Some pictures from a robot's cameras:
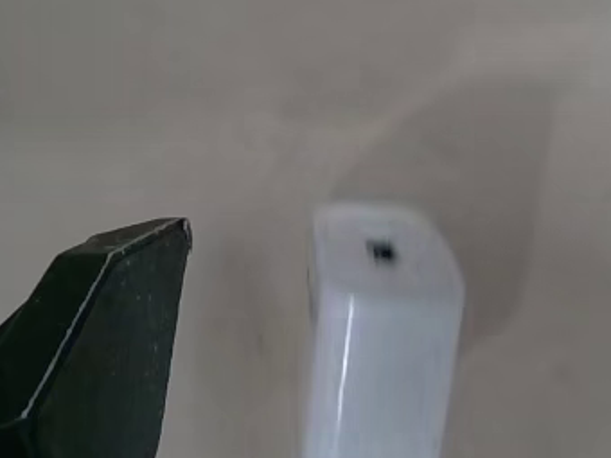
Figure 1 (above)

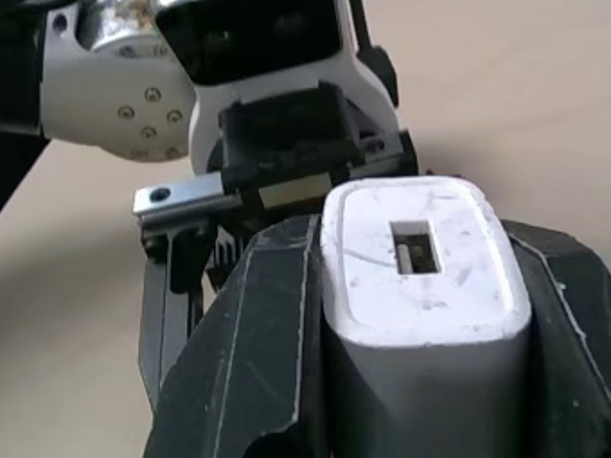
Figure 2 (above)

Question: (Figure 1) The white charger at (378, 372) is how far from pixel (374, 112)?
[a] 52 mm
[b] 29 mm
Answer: a

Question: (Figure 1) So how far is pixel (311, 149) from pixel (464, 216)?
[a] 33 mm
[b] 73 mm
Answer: a

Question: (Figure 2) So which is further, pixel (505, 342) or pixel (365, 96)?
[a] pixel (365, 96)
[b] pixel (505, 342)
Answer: a

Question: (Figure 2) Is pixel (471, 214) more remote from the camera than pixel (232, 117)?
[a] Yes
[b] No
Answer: b

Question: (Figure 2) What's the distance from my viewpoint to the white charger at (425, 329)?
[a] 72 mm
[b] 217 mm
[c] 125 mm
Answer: a

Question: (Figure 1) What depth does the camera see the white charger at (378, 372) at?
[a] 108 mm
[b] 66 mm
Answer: a

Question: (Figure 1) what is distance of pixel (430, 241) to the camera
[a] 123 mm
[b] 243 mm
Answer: a

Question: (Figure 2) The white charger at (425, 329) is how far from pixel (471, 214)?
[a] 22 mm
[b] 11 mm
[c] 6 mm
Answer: a

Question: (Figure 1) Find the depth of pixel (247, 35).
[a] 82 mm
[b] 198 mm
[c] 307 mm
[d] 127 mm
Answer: d

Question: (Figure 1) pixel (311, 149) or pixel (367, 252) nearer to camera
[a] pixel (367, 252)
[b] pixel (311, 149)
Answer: a

